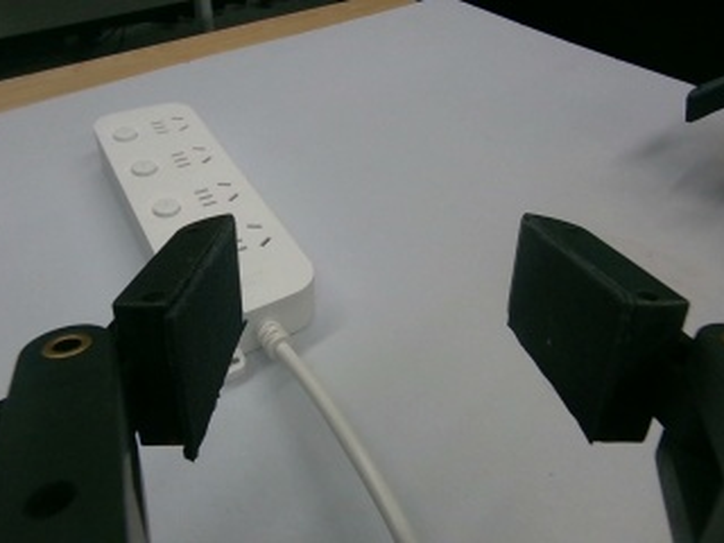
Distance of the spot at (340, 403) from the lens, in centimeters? 23.2 cm.
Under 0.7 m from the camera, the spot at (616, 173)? Yep.
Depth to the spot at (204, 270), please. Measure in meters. 0.086 m.
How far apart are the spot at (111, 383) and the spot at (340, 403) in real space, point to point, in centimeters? 17.5 cm.
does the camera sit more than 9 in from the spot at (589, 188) Yep.
